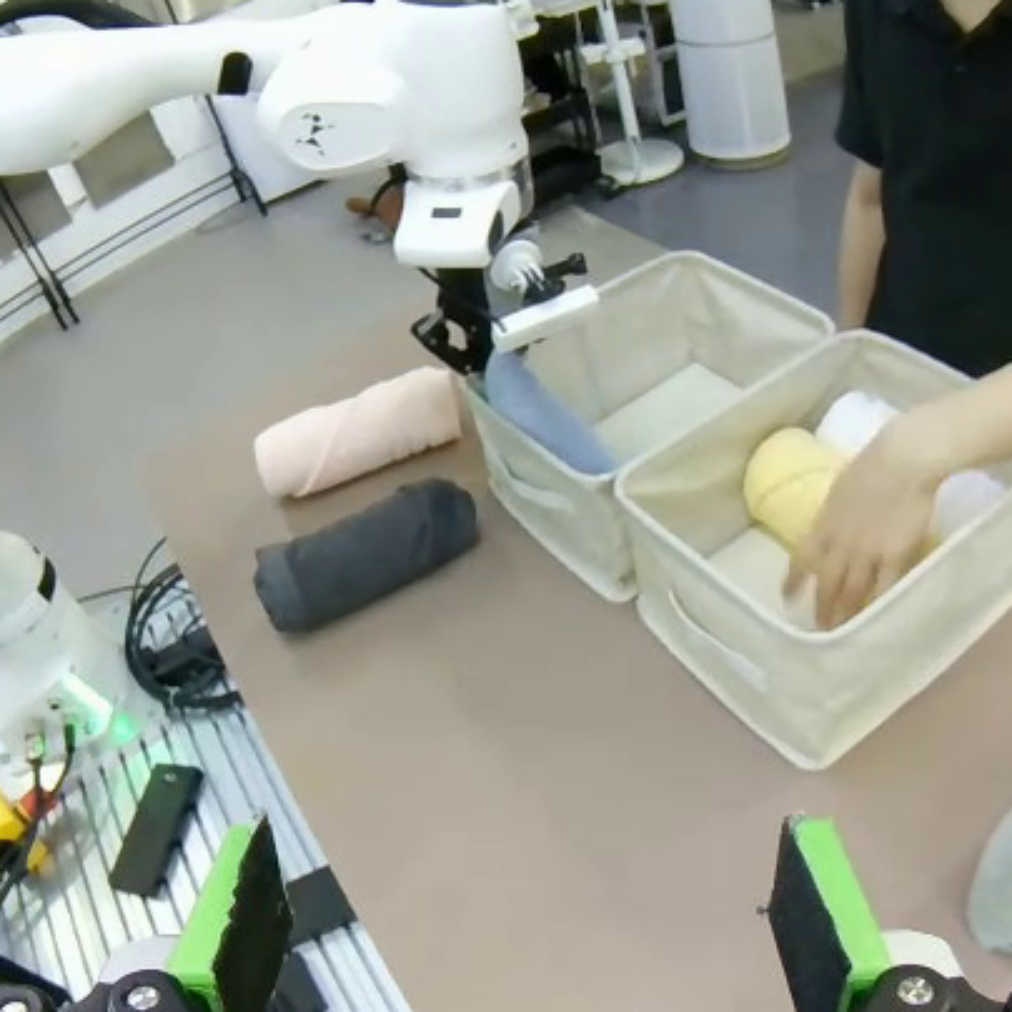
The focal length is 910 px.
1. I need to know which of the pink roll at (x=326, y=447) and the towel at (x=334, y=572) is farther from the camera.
pink roll
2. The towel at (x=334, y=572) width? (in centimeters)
7.3
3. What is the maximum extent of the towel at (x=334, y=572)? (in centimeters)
20.8
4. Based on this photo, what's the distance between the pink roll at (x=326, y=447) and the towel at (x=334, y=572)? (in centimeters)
18.5
